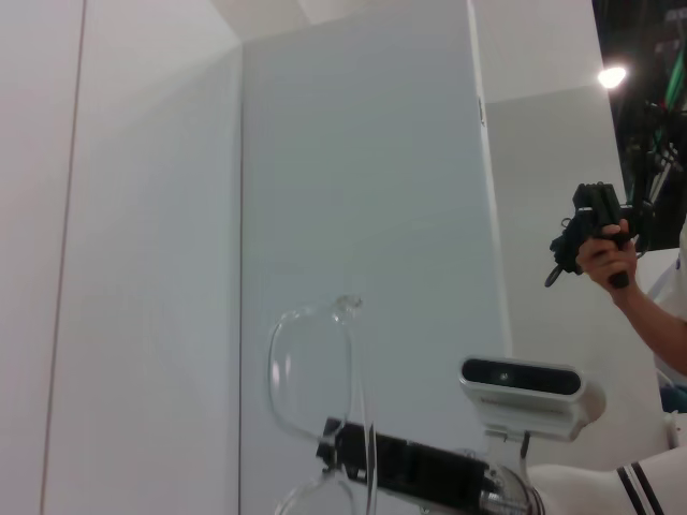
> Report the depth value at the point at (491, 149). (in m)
1.935 m
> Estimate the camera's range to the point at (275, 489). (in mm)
877 mm
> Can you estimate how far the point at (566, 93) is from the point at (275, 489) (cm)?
149.8 cm
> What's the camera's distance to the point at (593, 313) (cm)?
173.4 cm
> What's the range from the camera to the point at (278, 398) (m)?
0.903 m
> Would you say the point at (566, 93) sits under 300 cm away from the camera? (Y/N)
Y
